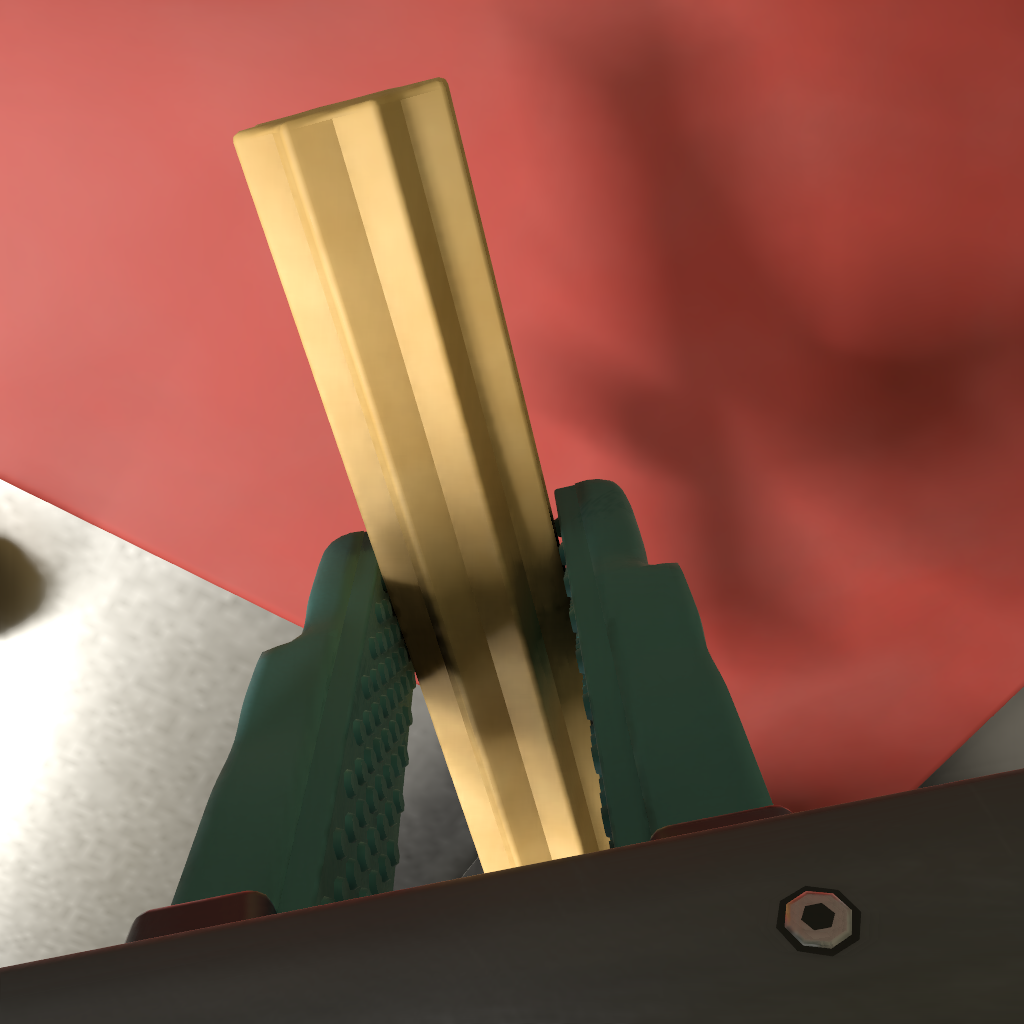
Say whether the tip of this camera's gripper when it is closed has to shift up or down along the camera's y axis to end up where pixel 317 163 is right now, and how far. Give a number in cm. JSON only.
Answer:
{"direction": "up", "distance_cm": 4.6}

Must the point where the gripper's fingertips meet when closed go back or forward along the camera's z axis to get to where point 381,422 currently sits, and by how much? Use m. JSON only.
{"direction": "back", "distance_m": 0.035}

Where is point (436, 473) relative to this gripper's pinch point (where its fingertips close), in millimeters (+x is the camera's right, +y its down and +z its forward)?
(-5, -13, -30)

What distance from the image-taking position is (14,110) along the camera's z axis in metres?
0.187

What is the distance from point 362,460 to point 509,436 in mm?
20

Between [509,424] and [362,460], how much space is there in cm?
2.0

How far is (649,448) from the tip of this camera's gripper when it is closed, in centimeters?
8.2

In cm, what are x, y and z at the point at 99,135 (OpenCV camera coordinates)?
(-8.2, -7.5, 19.0)

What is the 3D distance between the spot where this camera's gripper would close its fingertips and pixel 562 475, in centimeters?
7.6

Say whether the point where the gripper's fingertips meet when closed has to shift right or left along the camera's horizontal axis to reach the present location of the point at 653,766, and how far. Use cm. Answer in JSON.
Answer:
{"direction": "right", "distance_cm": 1.7}

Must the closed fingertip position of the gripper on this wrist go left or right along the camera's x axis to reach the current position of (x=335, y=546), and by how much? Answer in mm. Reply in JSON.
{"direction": "left", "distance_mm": 22}

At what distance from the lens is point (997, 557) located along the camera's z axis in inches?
9.37

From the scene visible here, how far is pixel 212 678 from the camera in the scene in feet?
0.860

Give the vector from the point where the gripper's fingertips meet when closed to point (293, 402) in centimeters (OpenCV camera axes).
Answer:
(-4.5, -3.2, 6.3)

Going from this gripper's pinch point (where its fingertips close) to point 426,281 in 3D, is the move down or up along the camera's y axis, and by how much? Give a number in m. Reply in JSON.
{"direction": "up", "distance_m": 0.034}

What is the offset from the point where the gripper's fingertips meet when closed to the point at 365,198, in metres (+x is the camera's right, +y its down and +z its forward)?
(-0.012, -0.043, -0.046)

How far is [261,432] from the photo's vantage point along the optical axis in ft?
0.716

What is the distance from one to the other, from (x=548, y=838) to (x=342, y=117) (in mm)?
108

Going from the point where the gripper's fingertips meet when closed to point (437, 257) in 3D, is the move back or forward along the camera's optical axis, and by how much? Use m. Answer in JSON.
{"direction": "back", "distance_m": 0.040}

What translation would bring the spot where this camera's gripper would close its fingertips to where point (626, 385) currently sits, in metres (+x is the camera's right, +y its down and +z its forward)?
(0.030, -0.036, 0.063)
